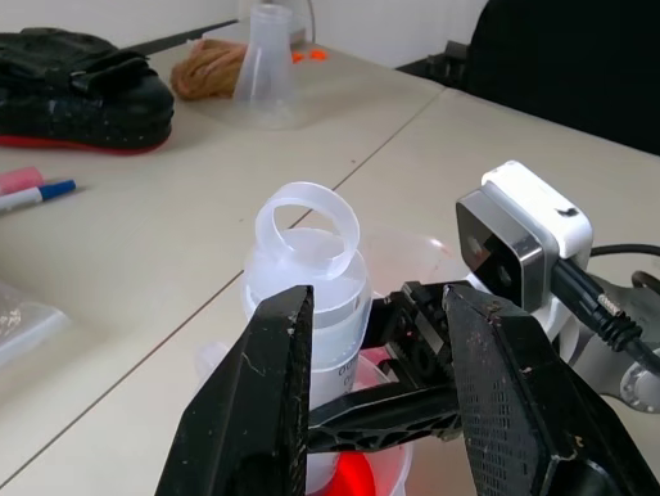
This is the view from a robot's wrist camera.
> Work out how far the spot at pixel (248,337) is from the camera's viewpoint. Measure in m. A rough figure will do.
0.08
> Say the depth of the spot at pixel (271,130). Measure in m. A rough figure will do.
0.62
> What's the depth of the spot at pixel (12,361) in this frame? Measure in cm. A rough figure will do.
32
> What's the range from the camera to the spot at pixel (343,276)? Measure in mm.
161
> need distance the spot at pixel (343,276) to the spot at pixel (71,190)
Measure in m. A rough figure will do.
0.39
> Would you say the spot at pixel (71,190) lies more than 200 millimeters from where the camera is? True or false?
True
